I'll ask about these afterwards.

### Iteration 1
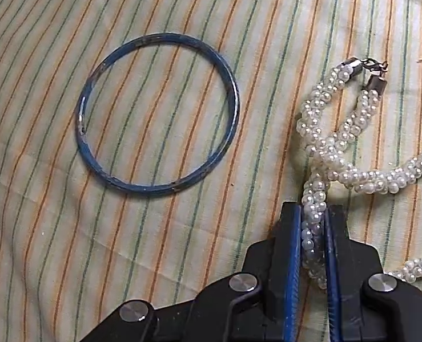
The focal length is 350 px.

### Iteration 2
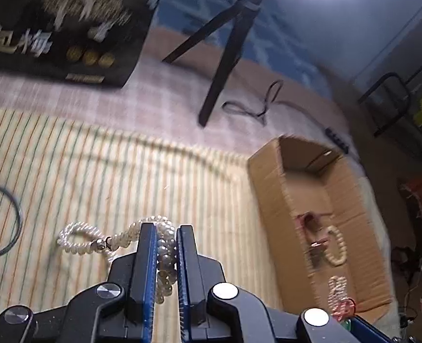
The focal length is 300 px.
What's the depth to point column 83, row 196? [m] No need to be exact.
0.26 m
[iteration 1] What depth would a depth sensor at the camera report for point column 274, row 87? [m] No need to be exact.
0.14 m
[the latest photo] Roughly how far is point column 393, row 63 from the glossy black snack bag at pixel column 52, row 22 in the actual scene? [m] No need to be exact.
2.41 m
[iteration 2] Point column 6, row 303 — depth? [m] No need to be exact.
0.18 m
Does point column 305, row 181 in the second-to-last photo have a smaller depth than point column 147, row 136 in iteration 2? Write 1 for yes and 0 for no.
1
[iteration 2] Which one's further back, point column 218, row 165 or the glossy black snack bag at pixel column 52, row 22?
Point column 218, row 165
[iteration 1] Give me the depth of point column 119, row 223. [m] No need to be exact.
0.13 m
